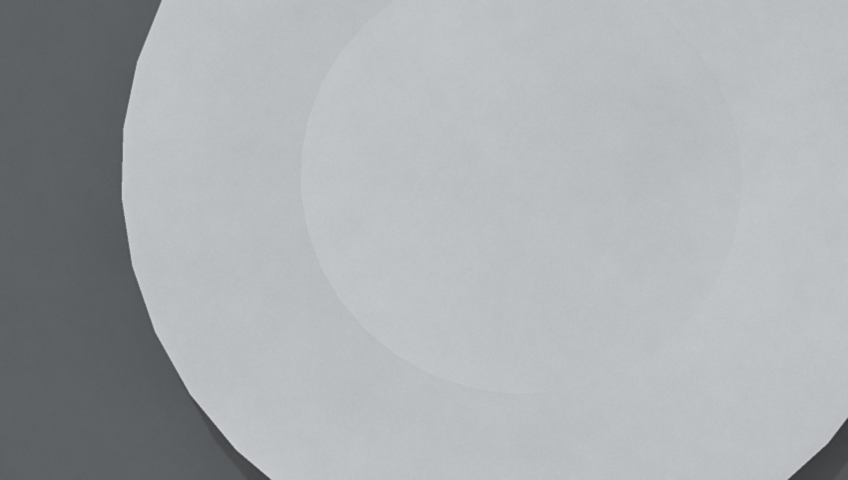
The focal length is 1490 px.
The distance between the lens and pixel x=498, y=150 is 38.7 centimeters.
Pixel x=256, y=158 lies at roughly 38.3 centimeters from the camera.
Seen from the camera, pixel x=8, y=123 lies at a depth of 39.3 centimeters.
